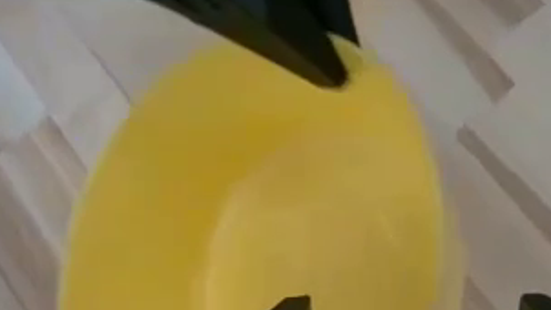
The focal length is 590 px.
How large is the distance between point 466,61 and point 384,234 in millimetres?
193

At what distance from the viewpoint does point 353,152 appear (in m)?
0.171

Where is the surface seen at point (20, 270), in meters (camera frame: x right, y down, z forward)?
(-0.148, 0.070, 0.369)

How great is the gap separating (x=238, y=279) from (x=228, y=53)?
0.071 m

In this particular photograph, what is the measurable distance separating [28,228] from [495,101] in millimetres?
283

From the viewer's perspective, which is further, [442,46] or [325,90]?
[442,46]

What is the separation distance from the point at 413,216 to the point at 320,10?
0.058m

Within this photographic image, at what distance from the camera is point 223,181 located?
193 millimetres

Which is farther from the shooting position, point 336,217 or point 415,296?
point 336,217

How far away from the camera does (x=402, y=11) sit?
0.344 metres

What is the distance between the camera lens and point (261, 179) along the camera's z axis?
0.191 metres

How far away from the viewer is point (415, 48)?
1.101ft

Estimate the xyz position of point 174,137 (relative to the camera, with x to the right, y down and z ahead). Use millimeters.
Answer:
(-29, -5, 185)

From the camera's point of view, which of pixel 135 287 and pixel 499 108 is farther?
pixel 499 108

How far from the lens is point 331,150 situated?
6.93 inches

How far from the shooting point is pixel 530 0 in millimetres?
323

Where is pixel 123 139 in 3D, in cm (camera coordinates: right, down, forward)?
(-4.4, -0.4, 18.4)

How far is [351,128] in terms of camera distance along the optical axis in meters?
0.166

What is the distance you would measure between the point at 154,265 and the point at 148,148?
36mm

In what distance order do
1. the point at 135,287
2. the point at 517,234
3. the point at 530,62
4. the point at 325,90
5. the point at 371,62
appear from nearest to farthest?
the point at 371,62
the point at 325,90
the point at 135,287
the point at 517,234
the point at 530,62

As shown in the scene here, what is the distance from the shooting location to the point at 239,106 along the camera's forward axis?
0.589 ft

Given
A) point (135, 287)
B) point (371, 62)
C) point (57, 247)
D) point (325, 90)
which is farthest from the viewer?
point (57, 247)

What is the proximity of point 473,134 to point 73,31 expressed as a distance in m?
0.256
